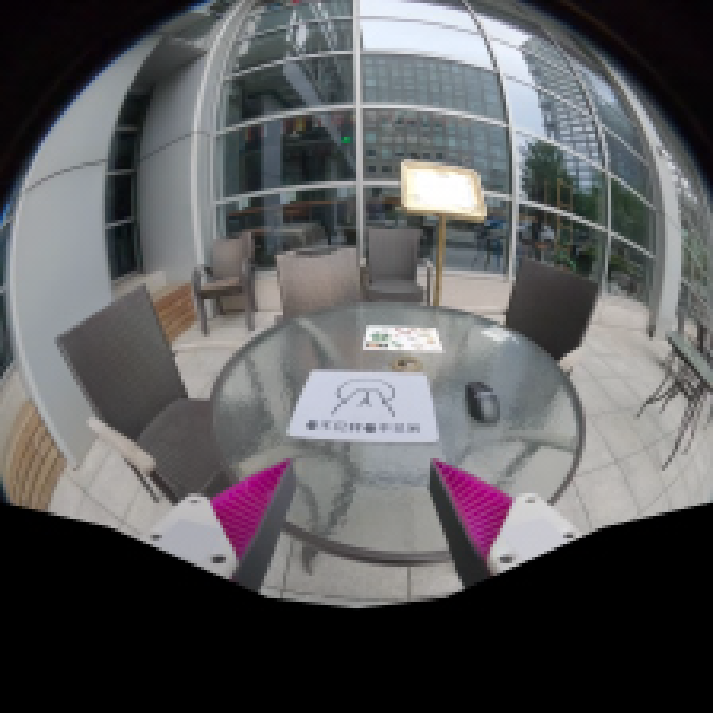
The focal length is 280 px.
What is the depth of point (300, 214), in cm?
293.9
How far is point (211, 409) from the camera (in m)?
0.54
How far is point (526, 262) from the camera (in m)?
1.27
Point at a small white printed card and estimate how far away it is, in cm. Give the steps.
Location: (351, 405)
Endpoints: (298, 404), (432, 409)
Span in pixels = √((432 − 298)² + (409 − 404)²) = 134 px
True span ≈ 26.7 cm
Distance = focal length × true span ÷ span in pixels = 280 × 26.7 ÷ 134 = 55.8 cm
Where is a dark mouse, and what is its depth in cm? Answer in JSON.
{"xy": [482, 399], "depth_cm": 49.4}
